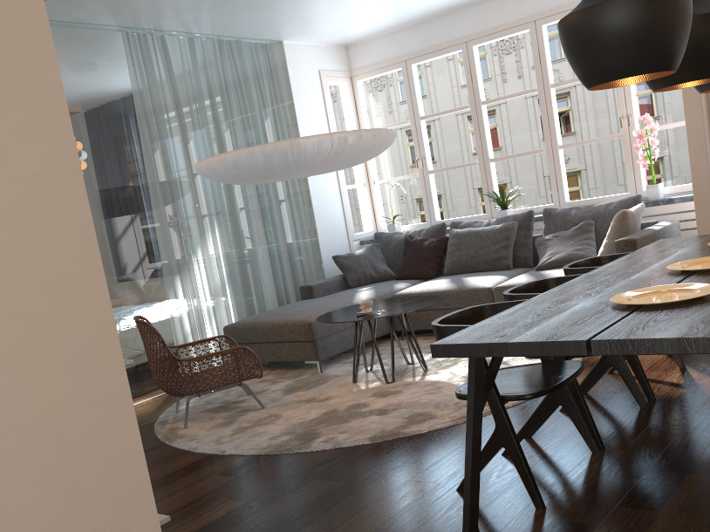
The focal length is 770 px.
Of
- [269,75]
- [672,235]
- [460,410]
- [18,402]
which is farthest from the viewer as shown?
[269,75]

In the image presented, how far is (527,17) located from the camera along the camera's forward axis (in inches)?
269

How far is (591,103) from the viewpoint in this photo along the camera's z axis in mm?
60226

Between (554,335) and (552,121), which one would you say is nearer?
(554,335)

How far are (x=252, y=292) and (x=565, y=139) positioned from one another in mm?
58767

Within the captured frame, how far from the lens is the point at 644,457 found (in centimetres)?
299

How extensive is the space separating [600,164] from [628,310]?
61.1 metres

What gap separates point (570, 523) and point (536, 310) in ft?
2.51

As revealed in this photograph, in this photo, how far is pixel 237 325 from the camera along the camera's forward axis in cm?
612

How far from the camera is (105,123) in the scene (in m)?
5.78

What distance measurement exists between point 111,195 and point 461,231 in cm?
291

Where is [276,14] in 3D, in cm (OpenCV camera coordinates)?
(-63, -203, 639)

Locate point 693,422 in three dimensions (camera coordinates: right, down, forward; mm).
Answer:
(1471, 679, 3286)

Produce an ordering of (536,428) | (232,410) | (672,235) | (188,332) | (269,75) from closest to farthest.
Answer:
1. (536,428)
2. (232,410)
3. (672,235)
4. (188,332)
5. (269,75)

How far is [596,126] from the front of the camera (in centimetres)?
6020

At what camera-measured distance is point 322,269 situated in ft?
24.6

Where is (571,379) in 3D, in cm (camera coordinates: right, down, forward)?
(80, 42, 282)

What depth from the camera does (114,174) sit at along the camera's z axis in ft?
19.0

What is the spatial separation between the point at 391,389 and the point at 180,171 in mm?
2688

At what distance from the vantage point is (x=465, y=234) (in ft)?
22.0

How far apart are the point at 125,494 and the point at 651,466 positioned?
2.46 m

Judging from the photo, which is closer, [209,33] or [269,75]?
[209,33]

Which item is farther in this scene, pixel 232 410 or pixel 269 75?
pixel 269 75
